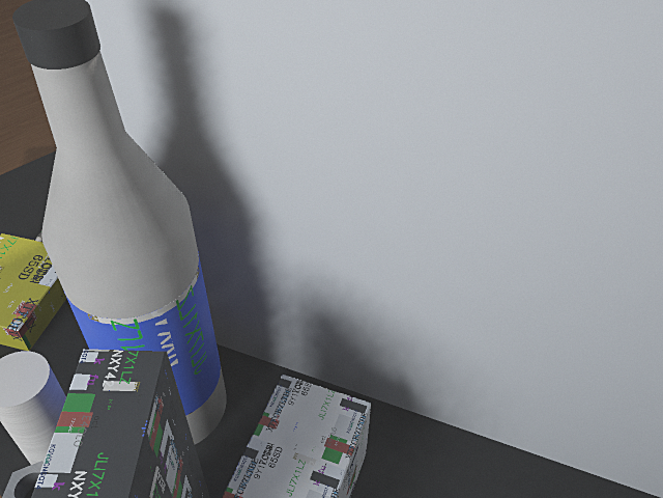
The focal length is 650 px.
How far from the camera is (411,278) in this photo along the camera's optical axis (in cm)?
37.8

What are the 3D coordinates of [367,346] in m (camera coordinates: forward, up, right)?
(0.441, -0.066, 0.024)

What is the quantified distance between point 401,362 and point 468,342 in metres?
0.058

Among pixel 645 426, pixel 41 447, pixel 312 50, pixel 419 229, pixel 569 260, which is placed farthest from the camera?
pixel 41 447

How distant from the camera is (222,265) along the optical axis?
17.32 inches

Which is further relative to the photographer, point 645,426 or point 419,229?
point 645,426

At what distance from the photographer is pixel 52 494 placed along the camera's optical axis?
0.254m

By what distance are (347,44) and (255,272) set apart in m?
0.187

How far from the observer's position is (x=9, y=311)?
501mm

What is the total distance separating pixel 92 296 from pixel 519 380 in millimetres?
256

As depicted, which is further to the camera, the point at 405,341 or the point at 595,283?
the point at 405,341

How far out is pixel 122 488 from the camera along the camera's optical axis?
10.06 inches

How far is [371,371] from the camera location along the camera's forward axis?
461 millimetres

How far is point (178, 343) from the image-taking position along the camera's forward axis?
0.378 metres

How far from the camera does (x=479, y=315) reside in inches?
14.91

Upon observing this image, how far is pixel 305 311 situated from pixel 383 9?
0.736ft

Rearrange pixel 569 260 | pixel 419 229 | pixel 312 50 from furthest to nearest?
pixel 419 229, pixel 569 260, pixel 312 50

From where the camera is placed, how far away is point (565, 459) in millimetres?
445

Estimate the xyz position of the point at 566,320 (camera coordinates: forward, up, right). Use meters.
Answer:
(0.355, -0.039, 0.128)

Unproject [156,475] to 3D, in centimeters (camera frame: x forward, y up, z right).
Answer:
(29.0, -10.1, -7.8)

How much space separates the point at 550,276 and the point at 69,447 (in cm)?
24.1

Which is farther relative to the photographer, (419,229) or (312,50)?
(419,229)

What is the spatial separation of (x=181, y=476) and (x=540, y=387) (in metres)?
0.219
